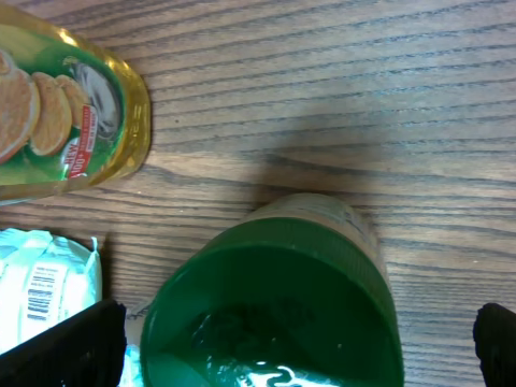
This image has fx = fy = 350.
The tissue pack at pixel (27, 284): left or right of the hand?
Left.
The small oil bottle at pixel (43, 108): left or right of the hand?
Left.
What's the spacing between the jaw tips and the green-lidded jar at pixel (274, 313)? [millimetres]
~17 millimetres.
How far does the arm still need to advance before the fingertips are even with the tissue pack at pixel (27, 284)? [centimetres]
~5.3 centimetres.
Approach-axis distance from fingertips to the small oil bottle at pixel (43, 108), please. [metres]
~0.036 metres.
